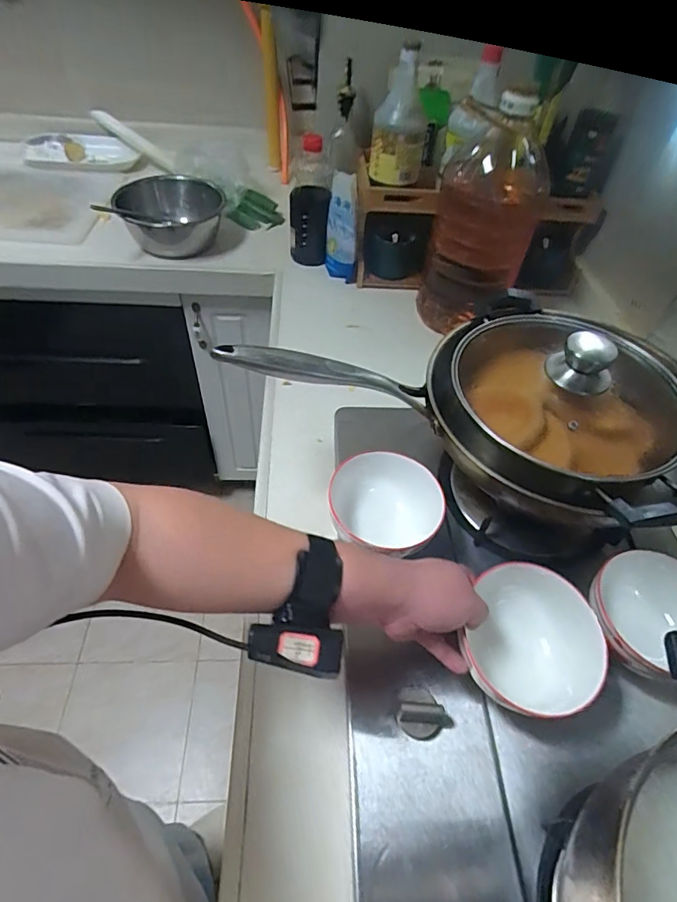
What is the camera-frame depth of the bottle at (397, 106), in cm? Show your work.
Edges: (409, 42), (392, 187)
Real span parallel to the image plane ≈ 25.7 cm
Span in pixels = sqrt((409 - 392)^2 + (187 - 42)^2) = 146 px
Focal length ≈ 480 px
Depth = focal length * real span / span in pixels = 480 * 25.7 / 146 = 84.5 cm
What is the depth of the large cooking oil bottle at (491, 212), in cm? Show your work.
Edges: (514, 90), (468, 319)
Real span parallel to the image plane ≈ 36.6 cm
Span in pixels = sqrt((514 - 468)^2 + (319 - 90)^2) = 234 px
Depth = focal length * real span / span in pixels = 480 * 36.6 / 234 = 75.1 cm
